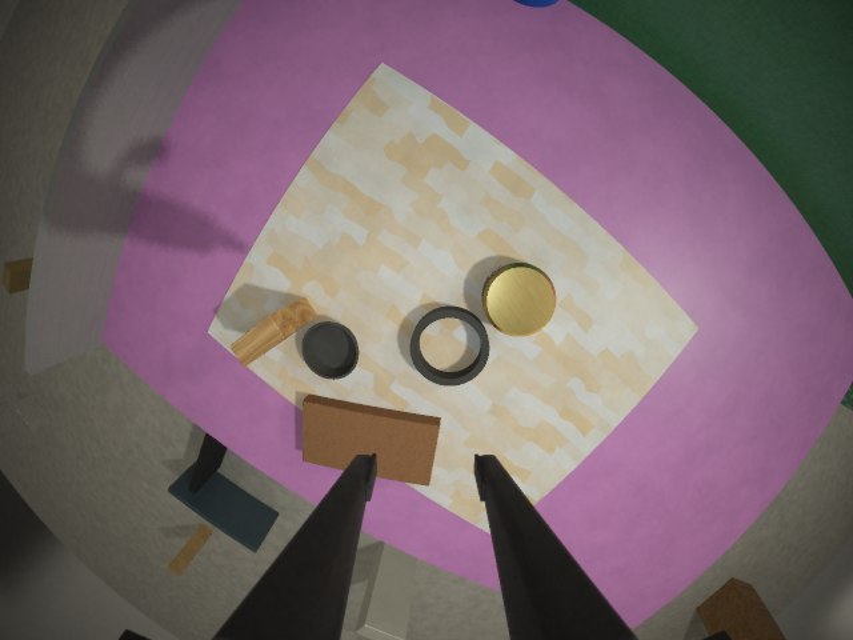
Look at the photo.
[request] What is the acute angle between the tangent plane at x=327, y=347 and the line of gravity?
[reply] 90 deg.
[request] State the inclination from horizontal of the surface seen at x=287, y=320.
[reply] 90 deg.
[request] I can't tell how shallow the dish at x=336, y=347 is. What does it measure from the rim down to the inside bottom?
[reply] 19 mm.
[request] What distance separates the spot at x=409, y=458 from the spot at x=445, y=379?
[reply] 125 mm.
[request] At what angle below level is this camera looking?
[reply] 76 deg.
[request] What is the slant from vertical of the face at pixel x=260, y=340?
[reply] 90 deg.
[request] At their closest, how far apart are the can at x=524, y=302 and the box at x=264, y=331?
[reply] 208 mm.
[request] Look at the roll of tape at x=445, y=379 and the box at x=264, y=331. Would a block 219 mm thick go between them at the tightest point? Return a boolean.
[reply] False
